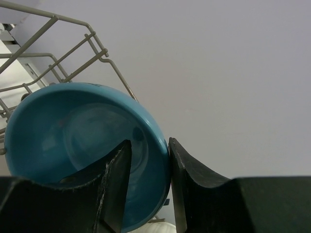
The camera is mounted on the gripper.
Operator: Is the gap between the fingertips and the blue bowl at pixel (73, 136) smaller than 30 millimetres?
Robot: No.
